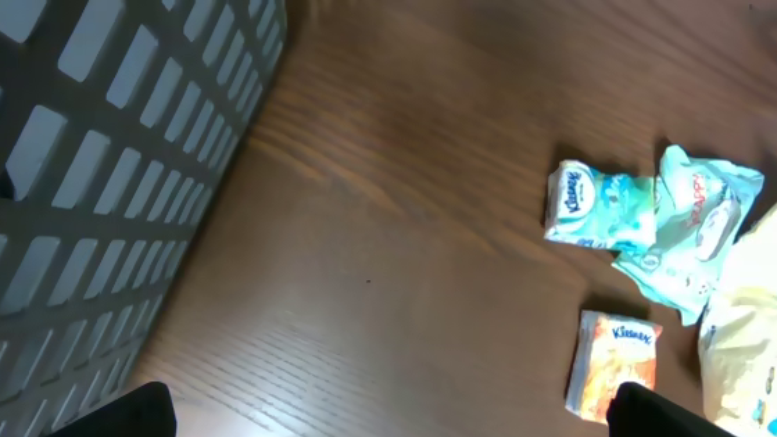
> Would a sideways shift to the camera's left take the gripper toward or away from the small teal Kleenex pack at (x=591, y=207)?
Away from.
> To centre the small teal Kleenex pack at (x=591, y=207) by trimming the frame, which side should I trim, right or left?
Left.
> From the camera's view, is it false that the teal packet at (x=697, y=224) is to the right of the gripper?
No.
